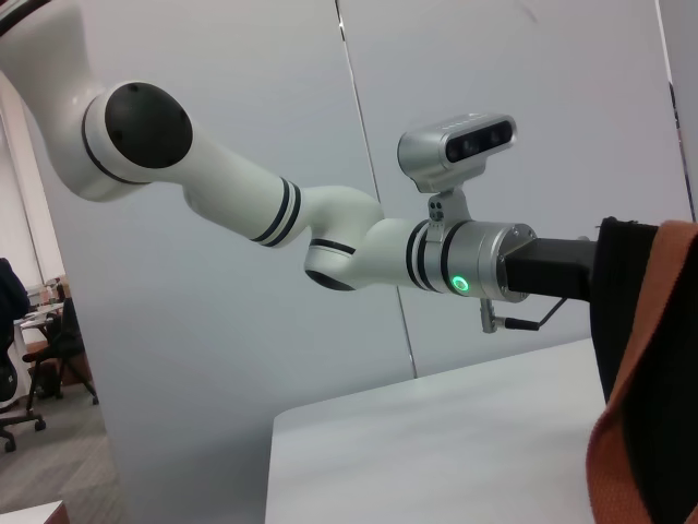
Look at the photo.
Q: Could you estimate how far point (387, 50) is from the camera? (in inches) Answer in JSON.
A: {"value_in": 33.1}
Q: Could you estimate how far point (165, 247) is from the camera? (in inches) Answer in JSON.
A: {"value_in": 32.9}
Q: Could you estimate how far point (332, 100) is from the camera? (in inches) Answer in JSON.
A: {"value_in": 33.0}
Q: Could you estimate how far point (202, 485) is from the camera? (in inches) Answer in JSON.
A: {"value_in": 33.7}
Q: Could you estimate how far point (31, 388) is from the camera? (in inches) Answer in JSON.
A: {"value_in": 147.6}
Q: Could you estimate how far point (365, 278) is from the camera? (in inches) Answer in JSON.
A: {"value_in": 22.8}
